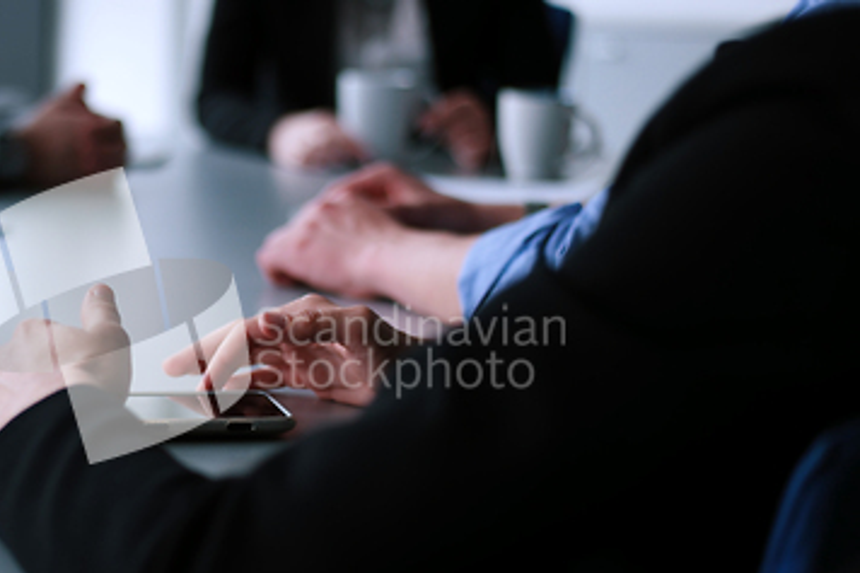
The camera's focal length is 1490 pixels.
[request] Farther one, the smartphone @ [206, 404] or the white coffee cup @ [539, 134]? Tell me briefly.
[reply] Probably the white coffee cup.
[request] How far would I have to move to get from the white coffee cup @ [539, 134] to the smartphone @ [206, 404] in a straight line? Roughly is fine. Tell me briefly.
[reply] Roughly 1.1 m in a straight line.
